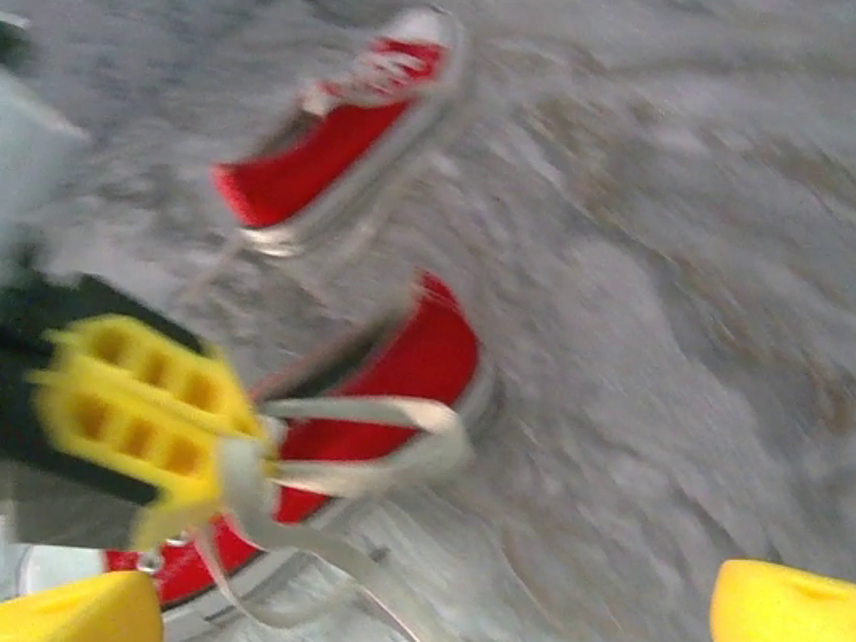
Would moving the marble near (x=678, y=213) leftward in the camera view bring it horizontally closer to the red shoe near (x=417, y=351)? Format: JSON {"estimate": "yes"}
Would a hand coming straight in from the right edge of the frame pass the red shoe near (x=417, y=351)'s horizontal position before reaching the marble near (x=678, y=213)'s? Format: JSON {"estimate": "no"}
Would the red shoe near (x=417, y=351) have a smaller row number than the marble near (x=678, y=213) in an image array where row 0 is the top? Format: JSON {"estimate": "no"}
